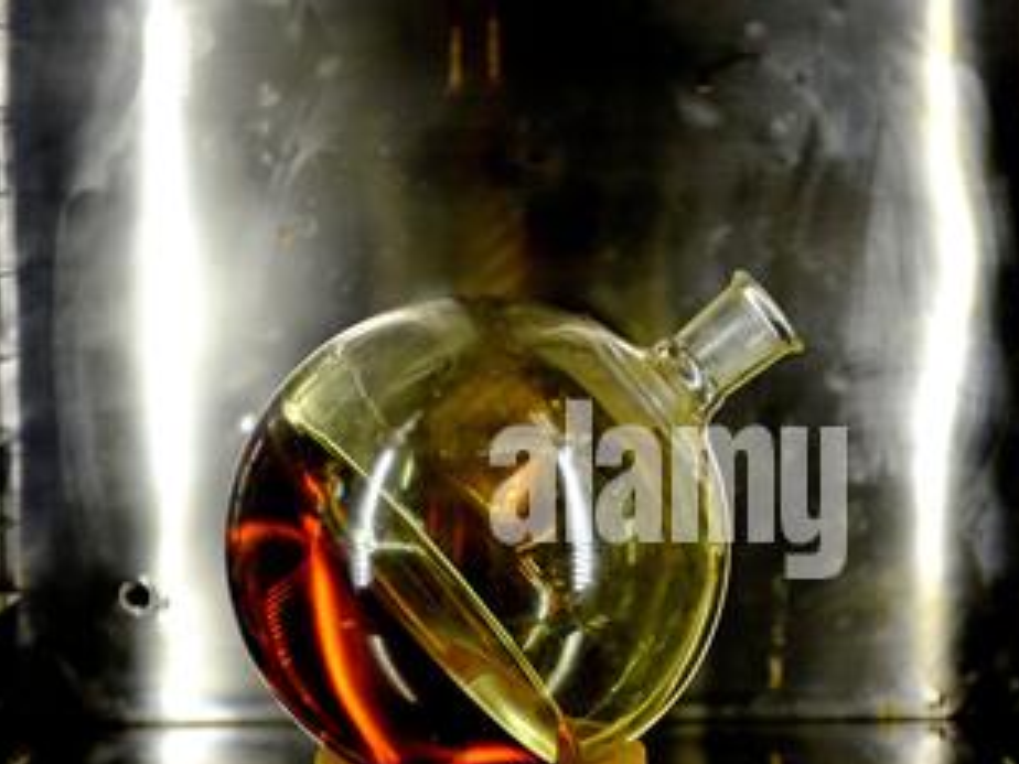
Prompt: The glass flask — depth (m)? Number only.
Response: 1.33

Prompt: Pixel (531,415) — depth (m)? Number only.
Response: 1.35

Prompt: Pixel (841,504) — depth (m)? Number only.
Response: 1.57

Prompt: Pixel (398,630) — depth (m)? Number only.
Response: 1.33

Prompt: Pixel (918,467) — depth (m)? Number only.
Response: 1.57

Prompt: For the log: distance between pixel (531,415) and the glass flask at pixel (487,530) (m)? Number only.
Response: 0.04

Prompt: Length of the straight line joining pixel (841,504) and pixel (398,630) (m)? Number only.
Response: 0.29

